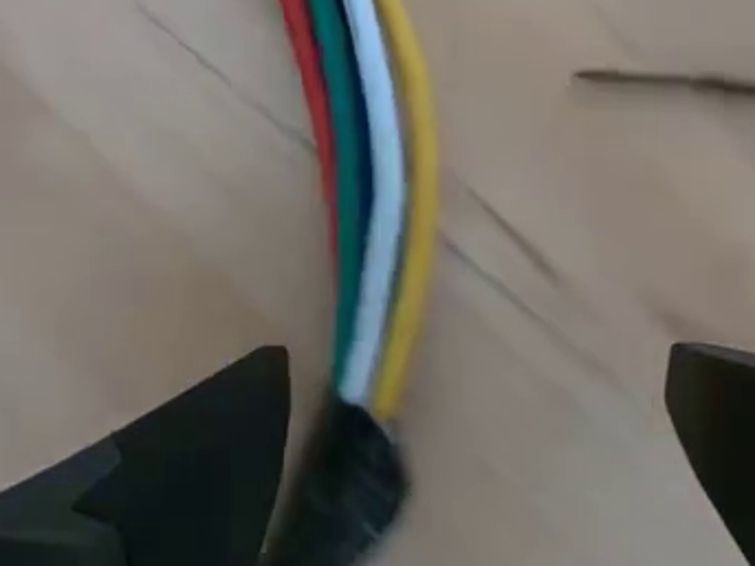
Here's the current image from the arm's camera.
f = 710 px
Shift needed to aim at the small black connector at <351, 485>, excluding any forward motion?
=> To aim the arm at the small black connector at <351, 485>, jog it 0.8 inches to the left and 1.2 inches down.
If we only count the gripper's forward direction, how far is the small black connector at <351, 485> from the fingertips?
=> Along the tool axis, the small black connector at <351, 485> sits beyond the tool tip by 0.4 inches.
